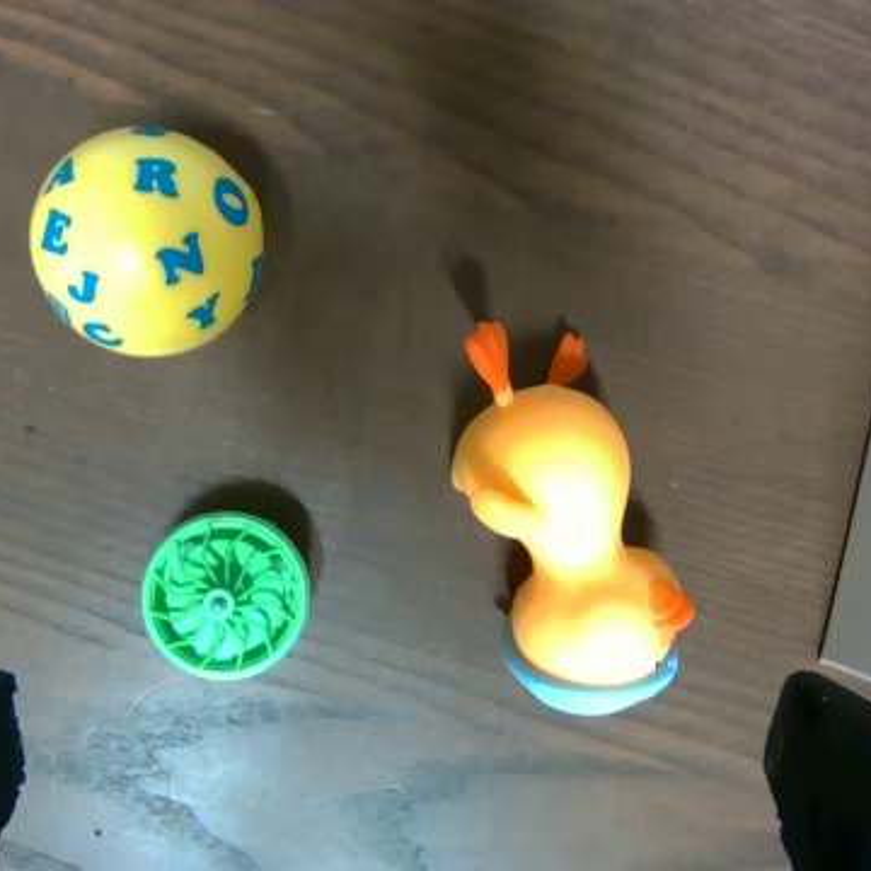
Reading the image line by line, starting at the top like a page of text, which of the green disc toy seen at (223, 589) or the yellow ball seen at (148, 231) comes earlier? The yellow ball
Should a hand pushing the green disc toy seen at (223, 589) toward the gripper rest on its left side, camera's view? Yes
